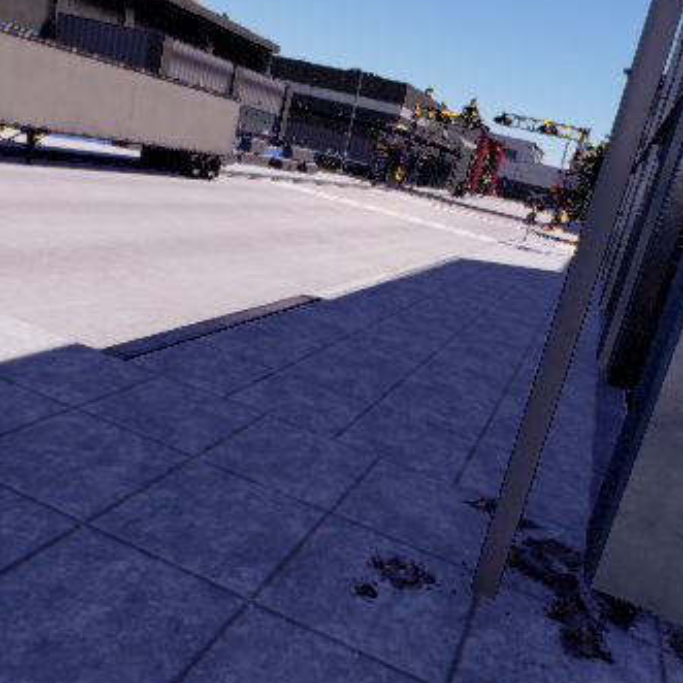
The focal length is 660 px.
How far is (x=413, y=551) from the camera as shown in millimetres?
4955

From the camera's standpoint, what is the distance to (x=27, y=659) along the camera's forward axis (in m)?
3.39

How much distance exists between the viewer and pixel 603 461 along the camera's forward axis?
7799 millimetres

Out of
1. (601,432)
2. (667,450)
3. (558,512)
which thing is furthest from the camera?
(601,432)

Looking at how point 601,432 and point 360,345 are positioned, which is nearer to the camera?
point 601,432

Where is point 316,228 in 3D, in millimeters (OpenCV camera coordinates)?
(-832, -4179, 23894)

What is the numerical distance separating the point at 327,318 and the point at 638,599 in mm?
6886

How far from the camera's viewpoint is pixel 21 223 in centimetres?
1376

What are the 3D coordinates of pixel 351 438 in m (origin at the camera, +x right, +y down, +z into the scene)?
(0.12, 0.95, 6.63)

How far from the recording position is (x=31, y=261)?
11.3 m

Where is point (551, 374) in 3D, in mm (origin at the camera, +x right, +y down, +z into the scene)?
(1356, 201, 4160)

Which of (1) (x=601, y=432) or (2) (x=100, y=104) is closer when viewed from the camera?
(1) (x=601, y=432)

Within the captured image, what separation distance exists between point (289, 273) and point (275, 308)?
4502 mm

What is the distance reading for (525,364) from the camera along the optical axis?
35.8 feet

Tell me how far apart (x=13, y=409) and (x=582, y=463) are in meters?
5.73

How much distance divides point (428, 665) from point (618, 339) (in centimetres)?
908

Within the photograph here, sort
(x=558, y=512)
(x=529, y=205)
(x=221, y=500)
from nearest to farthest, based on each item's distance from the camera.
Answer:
(x=221, y=500)
(x=558, y=512)
(x=529, y=205)

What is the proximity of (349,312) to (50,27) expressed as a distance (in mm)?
39153

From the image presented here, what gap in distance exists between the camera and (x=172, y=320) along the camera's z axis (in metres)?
9.86

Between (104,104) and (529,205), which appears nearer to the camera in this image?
(104,104)

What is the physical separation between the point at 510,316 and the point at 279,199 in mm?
18687

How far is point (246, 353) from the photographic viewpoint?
836 cm

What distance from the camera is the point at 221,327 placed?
29.9 ft
